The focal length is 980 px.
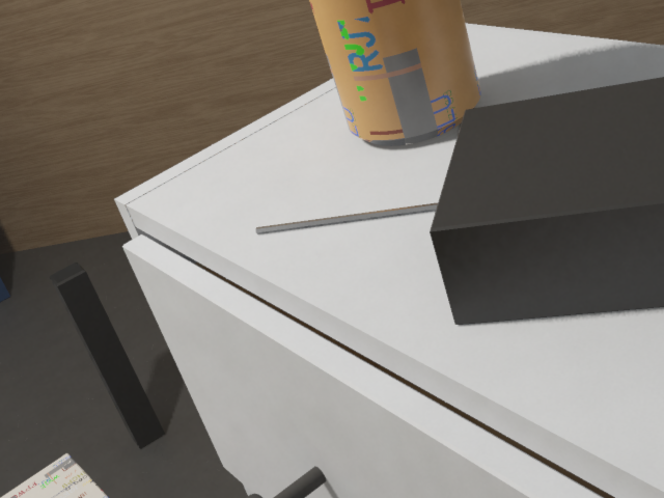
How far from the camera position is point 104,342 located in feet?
6.730

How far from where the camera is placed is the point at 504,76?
0.488m

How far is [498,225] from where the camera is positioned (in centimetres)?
29.7

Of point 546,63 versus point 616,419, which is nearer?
point 616,419

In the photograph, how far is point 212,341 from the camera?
0.444 meters

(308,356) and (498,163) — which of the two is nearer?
(498,163)

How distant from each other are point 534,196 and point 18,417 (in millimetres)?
2331

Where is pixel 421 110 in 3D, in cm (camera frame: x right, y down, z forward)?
(4.0, -6.2, 43.7)

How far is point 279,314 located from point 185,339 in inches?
4.25

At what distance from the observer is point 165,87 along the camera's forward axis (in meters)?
2.884

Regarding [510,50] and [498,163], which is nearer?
[498,163]

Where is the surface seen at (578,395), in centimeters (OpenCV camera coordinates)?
(7.0, 4.1, 27.7)

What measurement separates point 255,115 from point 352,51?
8.158 ft

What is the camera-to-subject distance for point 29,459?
7.443 feet

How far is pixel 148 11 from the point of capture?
108.84 inches

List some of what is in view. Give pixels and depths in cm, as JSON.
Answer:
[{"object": "hex key", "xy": [347, 218], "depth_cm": 40.3}]

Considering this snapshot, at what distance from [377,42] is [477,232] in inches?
5.90

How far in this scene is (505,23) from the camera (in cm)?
261.7
